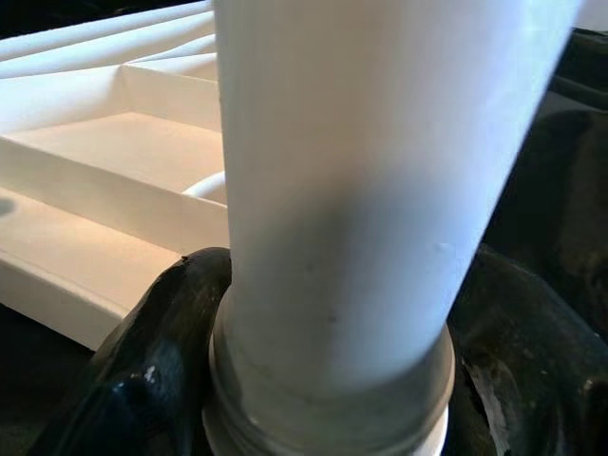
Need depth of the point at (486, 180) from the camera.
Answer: around 53mm
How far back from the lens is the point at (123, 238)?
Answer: around 175mm
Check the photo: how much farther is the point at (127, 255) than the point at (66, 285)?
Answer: around 38mm
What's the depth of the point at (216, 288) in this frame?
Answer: around 73mm
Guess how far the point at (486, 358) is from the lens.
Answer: around 65mm
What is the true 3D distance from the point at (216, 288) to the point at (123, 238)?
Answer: around 122mm
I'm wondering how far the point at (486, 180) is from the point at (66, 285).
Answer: around 130mm
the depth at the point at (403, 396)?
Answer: around 63mm
